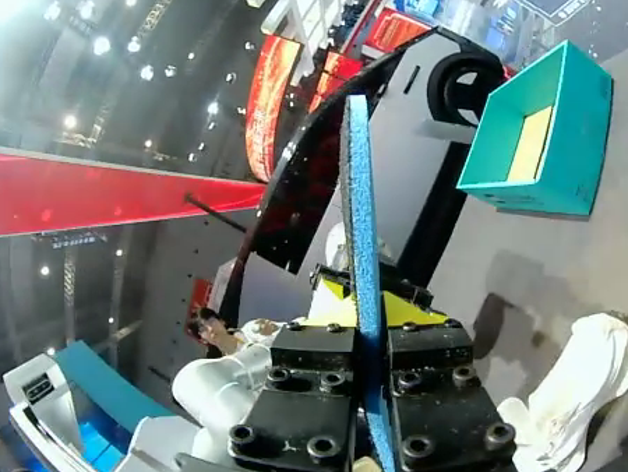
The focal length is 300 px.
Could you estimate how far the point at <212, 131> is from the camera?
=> Somewhere near 685.1 centimetres.
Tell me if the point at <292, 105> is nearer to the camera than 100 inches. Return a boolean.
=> False
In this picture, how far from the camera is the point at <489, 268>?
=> Close to 63.8 centimetres.
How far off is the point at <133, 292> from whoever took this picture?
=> I'd estimate 661.6 centimetres.
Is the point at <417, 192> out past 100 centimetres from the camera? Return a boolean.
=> True
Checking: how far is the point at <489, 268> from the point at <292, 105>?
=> Around 665.0 centimetres, point to point.
